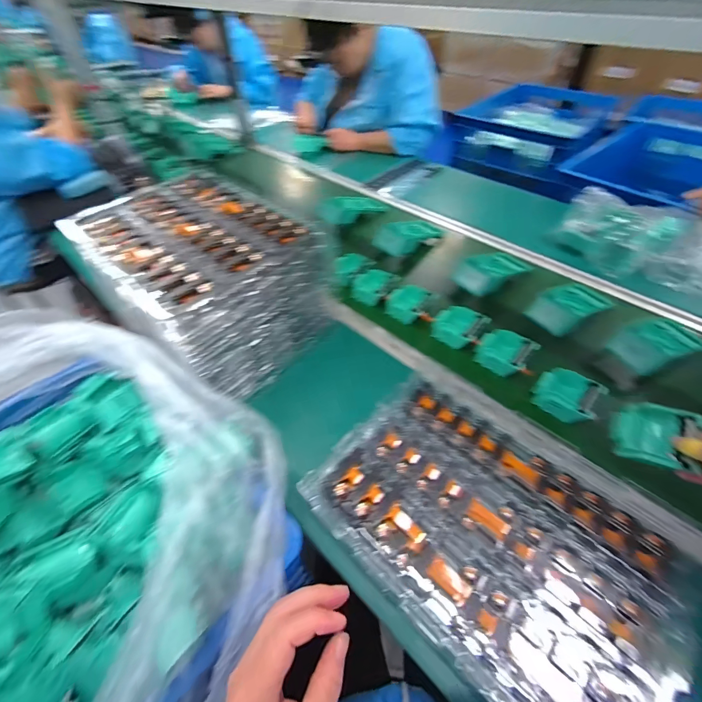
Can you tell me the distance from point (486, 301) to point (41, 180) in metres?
1.39

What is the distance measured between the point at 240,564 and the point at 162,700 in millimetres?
109

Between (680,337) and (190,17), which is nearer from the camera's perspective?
(680,337)

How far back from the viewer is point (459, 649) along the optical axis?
1.157ft

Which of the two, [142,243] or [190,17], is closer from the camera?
[142,243]

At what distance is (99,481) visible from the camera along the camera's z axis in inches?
20.92

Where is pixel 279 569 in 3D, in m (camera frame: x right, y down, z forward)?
(-0.075, 0.229, 0.356)

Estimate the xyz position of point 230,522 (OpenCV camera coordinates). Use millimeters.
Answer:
(-129, 183, 363)

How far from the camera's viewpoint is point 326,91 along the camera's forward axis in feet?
4.38

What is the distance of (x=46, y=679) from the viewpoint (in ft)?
1.15

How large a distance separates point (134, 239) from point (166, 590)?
485mm

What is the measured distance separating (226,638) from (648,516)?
1.586ft

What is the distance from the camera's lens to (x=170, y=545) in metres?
0.33

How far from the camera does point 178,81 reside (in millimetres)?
1883

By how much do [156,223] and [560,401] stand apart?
70.6cm

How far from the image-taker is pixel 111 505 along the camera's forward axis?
462mm

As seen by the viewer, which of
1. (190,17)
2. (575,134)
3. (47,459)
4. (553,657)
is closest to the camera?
(553,657)

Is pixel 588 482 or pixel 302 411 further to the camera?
pixel 302 411

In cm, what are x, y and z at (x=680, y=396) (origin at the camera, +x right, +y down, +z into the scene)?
(53.2, 7.3, 54.8)

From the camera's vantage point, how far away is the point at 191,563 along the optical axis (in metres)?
0.34

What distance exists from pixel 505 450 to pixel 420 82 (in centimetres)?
127.7

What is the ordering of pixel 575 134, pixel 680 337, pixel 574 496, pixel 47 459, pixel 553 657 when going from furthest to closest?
pixel 575 134 > pixel 680 337 > pixel 47 459 > pixel 574 496 > pixel 553 657

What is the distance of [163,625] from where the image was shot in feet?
1.01
